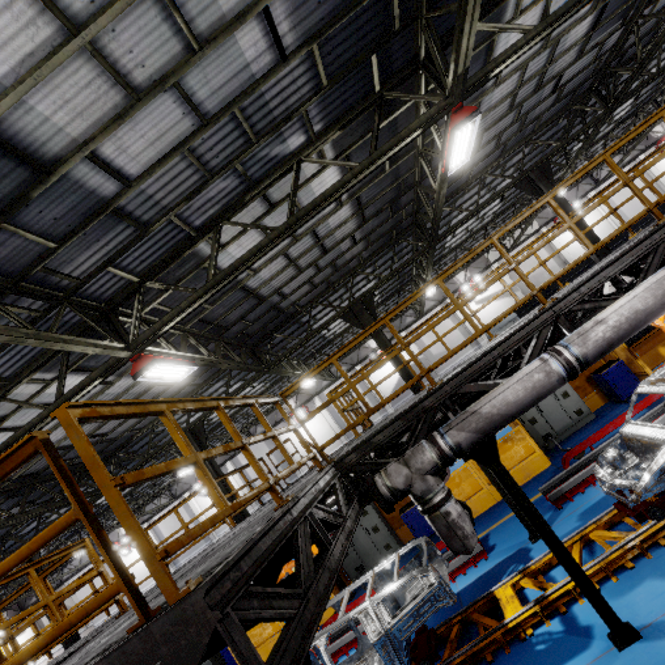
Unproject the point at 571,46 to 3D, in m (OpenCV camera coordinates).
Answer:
(6.34, -7.51, 11.31)

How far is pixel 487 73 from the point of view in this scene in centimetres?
764

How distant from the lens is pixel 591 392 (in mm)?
14231

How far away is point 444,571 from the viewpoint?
26.0 feet

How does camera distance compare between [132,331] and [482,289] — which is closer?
[482,289]

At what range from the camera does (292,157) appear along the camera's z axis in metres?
8.11

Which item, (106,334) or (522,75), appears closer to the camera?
(106,334)

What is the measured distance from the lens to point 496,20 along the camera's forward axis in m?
8.49

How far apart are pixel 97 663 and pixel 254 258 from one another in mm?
6482

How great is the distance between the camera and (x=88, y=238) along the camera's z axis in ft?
22.4

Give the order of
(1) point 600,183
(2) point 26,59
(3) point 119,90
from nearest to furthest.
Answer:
(2) point 26,59, (3) point 119,90, (1) point 600,183

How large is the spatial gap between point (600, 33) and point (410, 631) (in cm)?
1544

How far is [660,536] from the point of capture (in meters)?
6.36

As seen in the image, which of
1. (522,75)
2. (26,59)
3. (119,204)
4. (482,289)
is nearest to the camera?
(26,59)

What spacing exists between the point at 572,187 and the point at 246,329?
26.7 meters

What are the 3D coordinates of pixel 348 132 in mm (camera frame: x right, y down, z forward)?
(352, -3930, 8617)

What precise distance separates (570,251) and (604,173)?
600cm

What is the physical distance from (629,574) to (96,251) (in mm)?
10034

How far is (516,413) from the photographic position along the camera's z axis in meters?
5.34

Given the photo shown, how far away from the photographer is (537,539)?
8867 millimetres

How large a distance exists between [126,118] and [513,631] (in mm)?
9575

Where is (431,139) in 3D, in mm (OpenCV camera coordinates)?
(2538, -4857, 10883)

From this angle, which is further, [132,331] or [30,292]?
[132,331]
